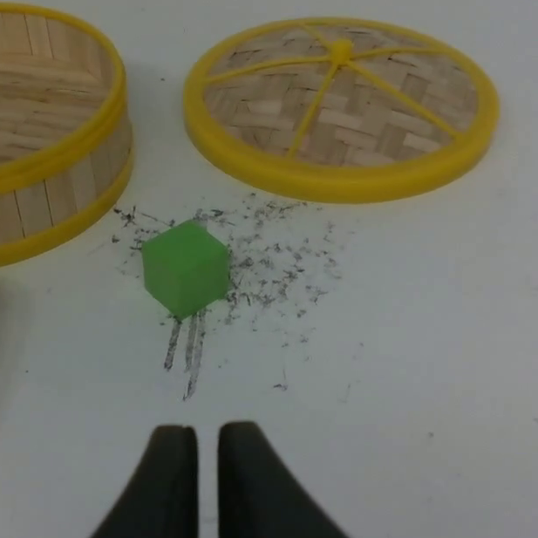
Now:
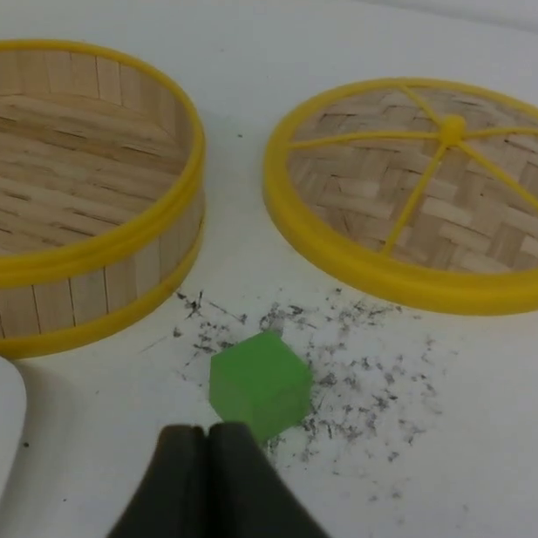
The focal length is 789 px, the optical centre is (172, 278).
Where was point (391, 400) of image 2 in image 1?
[299, 272]
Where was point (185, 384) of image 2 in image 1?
[124, 277]
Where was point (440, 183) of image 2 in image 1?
[333, 96]
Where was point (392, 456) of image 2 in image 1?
[301, 313]
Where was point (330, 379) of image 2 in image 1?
[247, 262]
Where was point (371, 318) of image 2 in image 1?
[282, 213]
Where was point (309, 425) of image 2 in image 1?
[231, 297]
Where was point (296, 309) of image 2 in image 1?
[217, 212]
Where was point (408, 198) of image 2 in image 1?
[306, 111]
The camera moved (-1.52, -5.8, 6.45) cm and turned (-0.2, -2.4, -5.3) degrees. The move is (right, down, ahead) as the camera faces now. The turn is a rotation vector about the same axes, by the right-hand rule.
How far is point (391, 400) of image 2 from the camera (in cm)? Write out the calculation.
In image 1: (299, 272)
Lens distortion: small
With the camera's turn undone = (299, 272) rotated by (0.2, 2.4, 5.3) degrees = (333, 283)
Disparity in y = 283 − 400 = -117 px
Pixels from centre = 283 − 278 = 5 px
Depth = (focal length × move down − pixels from centre × move ahead) ÷ disparity = (789 × (-5.8) − 5 × 6.45) ÷ (-117) = (-4576.2 − 32.25) ÷ (-117) = -4608.45 ÷ (-117) = 39.4 cm
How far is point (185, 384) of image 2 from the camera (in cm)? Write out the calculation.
In image 1: (124, 277)
Lens distortion: small
With the camera's turn undone = (124, 277) rotated by (0.2, 2.4, 5.3) degrees = (157, 271)
Disparity in y = 271 − 384 = -113 px
Pixels from centre = 271 − 278 = -7 px
Depth = (focal length × move down − pixels from centre × move ahead) ÷ disparity = (789 × (-5.8) − (-7) × 6.45) ÷ (-113) = (-4576.2 − (-45.15)) ÷ (-113) = -4531.05 ÷ (-113) = 40.1 cm
